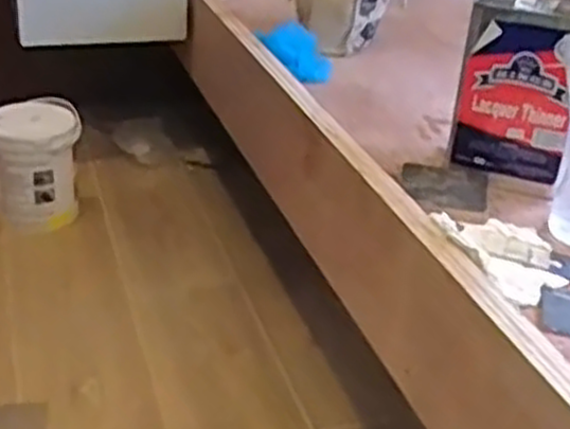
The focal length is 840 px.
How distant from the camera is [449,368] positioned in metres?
0.89

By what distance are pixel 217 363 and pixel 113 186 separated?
2.131 feet

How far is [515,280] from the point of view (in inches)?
36.36

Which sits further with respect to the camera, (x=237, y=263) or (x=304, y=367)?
(x=237, y=263)

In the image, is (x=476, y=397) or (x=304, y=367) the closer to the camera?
(x=476, y=397)

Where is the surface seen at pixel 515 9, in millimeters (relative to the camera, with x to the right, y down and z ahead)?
(295, -263, 1087)

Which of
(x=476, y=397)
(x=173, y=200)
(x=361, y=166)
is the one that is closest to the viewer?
(x=476, y=397)

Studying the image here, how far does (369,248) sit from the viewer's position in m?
1.03

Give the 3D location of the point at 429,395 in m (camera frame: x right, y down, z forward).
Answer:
(0.158, 0.198, 0.917)

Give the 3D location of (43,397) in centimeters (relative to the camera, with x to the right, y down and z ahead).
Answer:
(-36.7, 27.9, 126.0)

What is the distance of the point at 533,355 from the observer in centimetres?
77.1

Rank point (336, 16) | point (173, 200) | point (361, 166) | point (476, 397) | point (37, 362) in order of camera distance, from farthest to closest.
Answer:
point (173, 200) > point (336, 16) > point (37, 362) > point (361, 166) > point (476, 397)

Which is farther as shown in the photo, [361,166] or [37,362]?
[37,362]

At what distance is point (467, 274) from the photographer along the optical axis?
2.855 ft

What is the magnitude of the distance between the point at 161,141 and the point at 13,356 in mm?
850

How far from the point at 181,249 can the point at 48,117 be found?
381mm

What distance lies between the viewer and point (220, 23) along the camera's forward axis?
168.6 centimetres

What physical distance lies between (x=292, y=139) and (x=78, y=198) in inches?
26.84

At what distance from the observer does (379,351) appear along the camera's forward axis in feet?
3.36

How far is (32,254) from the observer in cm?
163.6

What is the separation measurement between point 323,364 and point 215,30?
0.73m

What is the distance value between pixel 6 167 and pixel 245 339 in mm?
628

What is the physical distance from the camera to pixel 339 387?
52.82 inches
